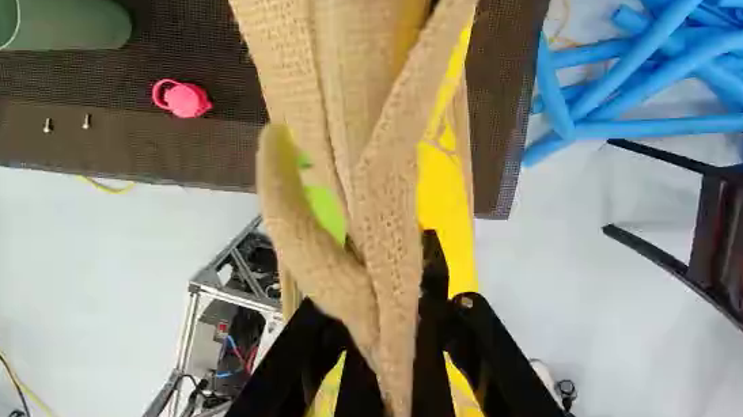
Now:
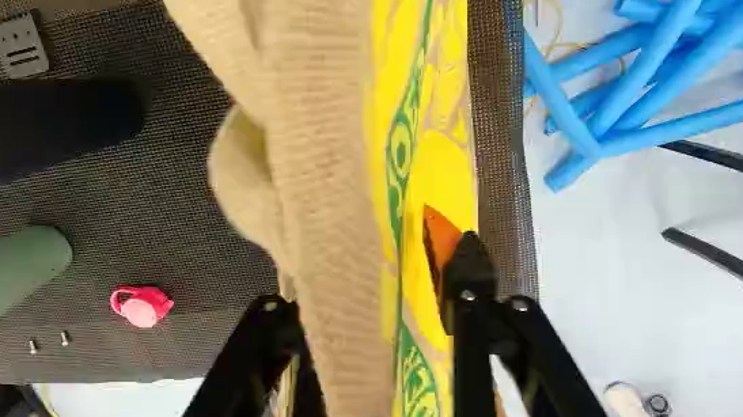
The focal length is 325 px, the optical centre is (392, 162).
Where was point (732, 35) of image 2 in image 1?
[694, 61]
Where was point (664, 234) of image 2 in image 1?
[604, 228]
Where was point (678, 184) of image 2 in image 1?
[625, 186]
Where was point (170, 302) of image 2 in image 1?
[209, 103]
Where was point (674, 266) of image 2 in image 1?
[606, 261]
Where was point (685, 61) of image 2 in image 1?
[655, 73]
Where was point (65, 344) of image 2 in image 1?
[86, 128]
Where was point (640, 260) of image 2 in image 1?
[580, 248]
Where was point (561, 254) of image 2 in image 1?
[516, 227]
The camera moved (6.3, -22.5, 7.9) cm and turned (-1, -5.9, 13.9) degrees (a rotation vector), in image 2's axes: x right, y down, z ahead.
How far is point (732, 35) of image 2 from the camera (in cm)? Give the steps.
Same point in image 1: (694, 61)
Lens distortion: too large to triangulate
Estimated depth ≈ 74.0 cm
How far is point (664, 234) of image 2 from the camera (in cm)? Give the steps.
Same point in image 1: (604, 228)
Lens distortion: small
Corrected for the turn = (604, 228) rotated by (1, 5.9, -13.9) degrees = (665, 166)
Shift in y = 166 - 234 = -68 px
Pixels from centre = 166 - 162 = 4 px
Depth = (focal length · move down - pixels from centre · move ahead) / shift = (325 · (-22.5) - 4 · 7.9) / (-68) = (-7312.5 - 31.6) / (-68) = -7344.1 / (-68) = 108.0 cm
